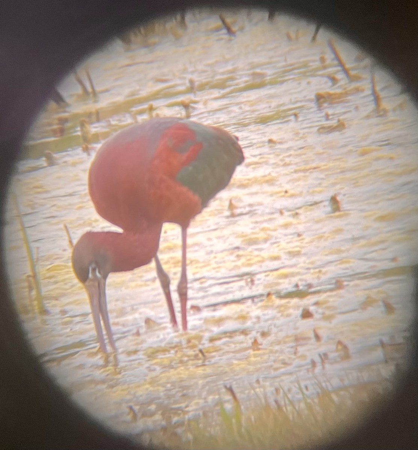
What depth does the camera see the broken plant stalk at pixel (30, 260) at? The depth is 85.7 cm.
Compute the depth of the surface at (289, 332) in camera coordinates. Its depth is about 84.3 cm.
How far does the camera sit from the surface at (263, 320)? 84.2 cm from the camera.
